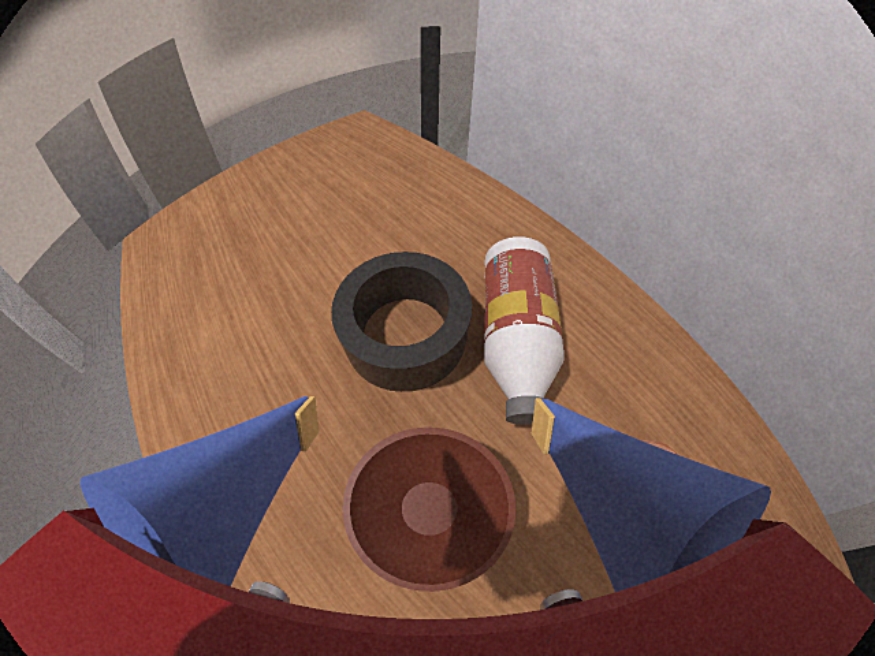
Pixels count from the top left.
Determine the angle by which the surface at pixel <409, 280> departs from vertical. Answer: about 0 deg
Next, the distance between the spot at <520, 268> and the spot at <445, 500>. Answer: about 19cm
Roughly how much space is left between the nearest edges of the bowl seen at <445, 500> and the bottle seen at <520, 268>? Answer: about 3cm
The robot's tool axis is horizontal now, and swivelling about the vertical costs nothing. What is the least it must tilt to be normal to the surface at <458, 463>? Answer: about 38 deg
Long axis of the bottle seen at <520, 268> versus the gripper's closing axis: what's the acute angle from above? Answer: about 85 deg
